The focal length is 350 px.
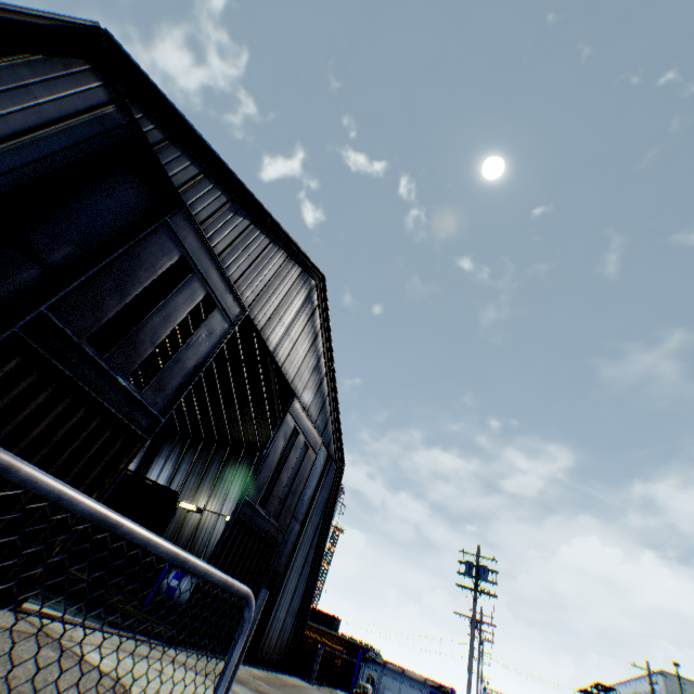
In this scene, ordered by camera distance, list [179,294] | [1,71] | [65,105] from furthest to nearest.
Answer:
[179,294] > [65,105] > [1,71]

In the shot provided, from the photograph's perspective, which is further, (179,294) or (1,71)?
(179,294)

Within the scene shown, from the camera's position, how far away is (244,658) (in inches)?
608

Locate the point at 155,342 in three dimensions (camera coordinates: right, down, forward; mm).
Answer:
(-5912, -151, 10719)

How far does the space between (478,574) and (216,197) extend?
24895 millimetres

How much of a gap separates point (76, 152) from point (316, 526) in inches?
818

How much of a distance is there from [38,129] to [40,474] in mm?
10531

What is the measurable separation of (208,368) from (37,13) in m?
21.2

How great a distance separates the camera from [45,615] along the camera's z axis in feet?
26.8

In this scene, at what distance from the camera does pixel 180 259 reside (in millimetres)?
12180

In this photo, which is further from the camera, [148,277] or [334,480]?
[334,480]

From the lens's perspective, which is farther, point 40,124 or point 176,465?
point 176,465

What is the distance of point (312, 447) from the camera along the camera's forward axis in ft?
65.6

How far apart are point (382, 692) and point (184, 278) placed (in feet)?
100

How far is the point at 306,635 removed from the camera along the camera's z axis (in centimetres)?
2362

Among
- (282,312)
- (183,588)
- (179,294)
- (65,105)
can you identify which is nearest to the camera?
(65,105)

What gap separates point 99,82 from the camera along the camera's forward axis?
912 centimetres

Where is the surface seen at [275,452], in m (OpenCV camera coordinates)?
(-3.43, 5.11, 16.77)

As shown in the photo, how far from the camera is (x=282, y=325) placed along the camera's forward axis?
1714 cm

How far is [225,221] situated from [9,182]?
21.4 ft

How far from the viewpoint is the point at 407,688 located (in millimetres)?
24297

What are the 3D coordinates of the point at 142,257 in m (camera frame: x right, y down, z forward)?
(-6.02, -2.64, 10.23)

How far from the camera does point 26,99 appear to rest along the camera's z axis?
777 cm
